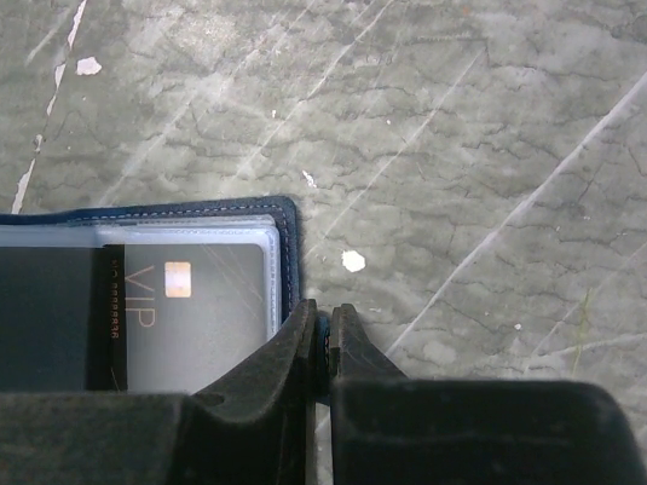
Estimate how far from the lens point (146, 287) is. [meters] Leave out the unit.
0.163
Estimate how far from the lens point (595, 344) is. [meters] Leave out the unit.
0.141
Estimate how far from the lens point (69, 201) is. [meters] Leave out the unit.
0.167
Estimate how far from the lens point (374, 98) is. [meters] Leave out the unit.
0.152
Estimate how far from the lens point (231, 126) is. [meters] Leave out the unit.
0.159
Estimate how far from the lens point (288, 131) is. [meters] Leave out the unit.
0.156
